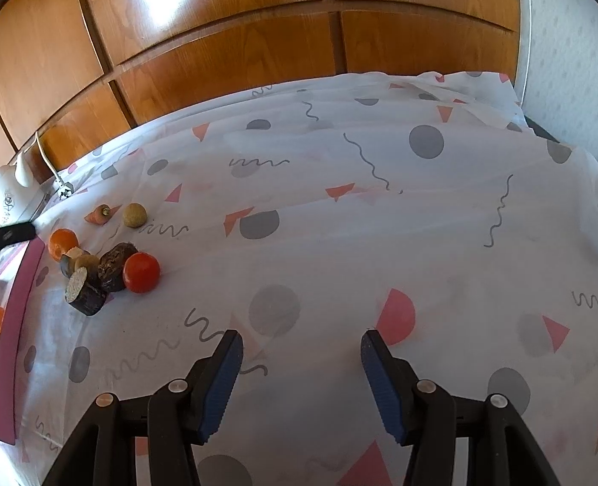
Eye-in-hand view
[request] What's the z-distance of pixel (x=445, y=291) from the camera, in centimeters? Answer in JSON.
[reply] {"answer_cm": 13.4}
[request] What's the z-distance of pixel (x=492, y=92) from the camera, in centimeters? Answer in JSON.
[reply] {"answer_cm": 25.8}
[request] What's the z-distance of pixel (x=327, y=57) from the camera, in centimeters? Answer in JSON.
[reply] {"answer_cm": 34.4}
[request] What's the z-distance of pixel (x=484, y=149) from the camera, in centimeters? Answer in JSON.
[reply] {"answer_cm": 17.0}
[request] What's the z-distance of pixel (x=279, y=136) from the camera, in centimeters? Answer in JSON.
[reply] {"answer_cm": 27.5}
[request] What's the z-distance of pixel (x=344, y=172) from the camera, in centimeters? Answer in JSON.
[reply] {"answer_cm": 22.3}
